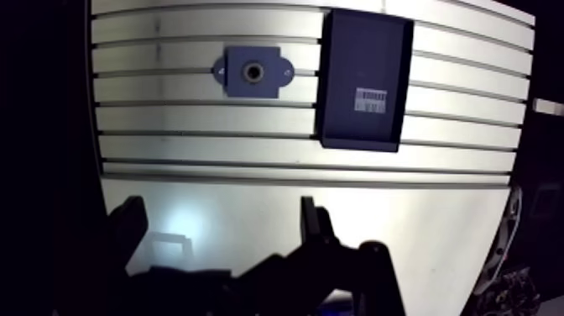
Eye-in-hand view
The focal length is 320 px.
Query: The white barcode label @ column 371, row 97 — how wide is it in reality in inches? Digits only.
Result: 1.4
